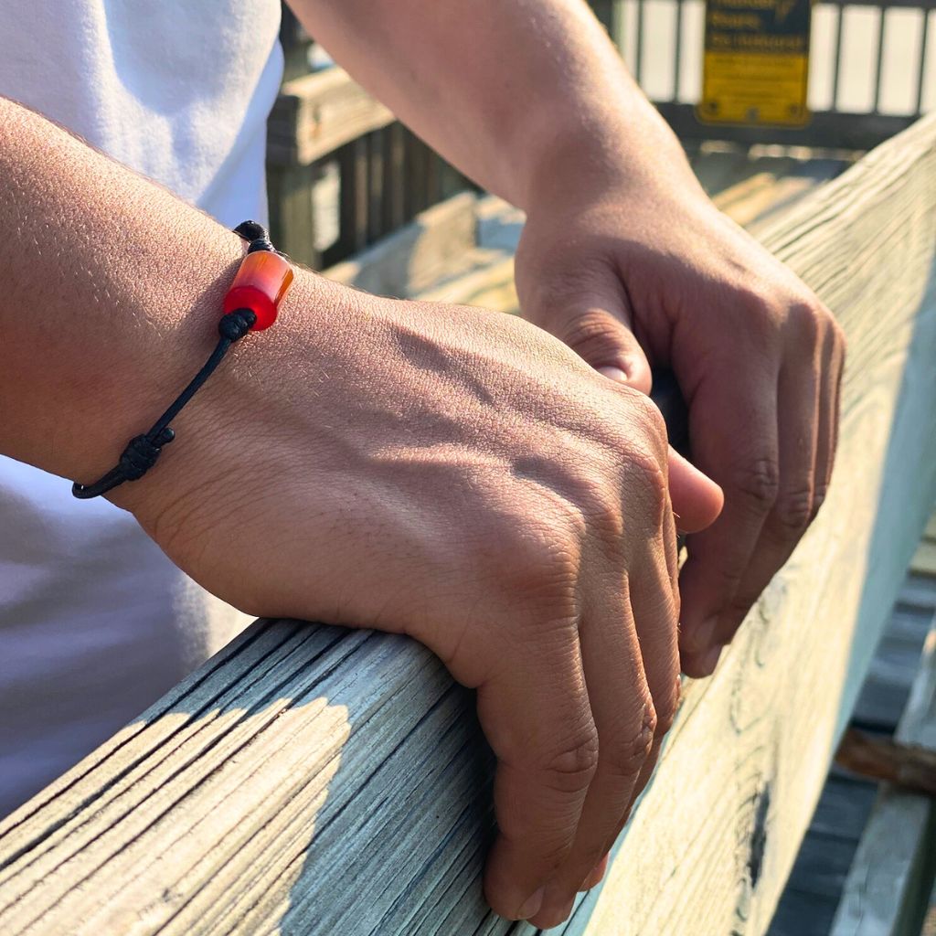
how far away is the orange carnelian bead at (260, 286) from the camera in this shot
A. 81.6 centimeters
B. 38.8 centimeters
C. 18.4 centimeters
B.
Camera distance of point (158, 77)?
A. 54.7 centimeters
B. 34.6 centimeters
A.
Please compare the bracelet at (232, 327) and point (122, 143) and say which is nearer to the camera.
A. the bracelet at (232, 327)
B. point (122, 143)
A.
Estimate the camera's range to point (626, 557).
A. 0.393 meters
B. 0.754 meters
A.
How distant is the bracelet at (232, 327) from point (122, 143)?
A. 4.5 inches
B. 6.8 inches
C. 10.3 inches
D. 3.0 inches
B.
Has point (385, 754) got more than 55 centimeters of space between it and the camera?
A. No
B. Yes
A.
